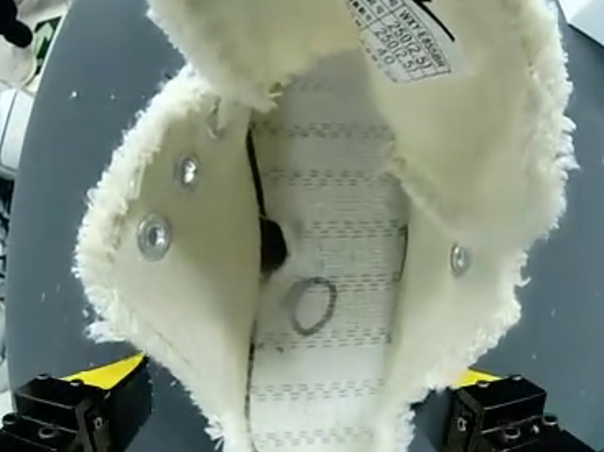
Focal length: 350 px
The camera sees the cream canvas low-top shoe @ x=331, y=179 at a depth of 0.157 meters.
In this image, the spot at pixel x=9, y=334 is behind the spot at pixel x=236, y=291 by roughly 0.028 meters.
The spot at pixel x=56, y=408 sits 0.056 meters from the camera.
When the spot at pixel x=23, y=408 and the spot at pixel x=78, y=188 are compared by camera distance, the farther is the spot at pixel x=78, y=188.
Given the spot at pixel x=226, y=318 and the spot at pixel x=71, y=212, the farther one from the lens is the spot at pixel x=71, y=212.
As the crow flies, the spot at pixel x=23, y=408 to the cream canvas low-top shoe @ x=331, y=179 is 0.146 meters.
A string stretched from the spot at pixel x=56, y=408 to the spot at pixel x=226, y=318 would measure 0.060 meters.
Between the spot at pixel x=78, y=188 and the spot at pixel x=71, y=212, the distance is 0.014 meters.
